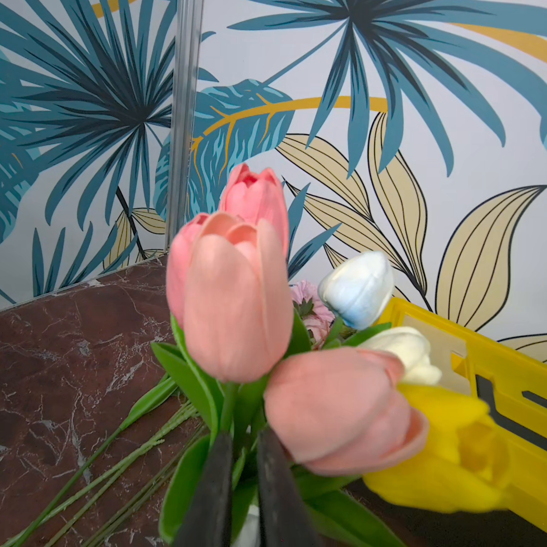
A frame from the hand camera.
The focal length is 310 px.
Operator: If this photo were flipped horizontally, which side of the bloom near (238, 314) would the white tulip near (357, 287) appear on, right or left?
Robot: left
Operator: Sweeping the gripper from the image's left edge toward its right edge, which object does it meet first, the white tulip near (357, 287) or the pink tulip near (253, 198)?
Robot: the pink tulip
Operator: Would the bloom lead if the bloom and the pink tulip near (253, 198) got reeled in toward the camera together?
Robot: yes
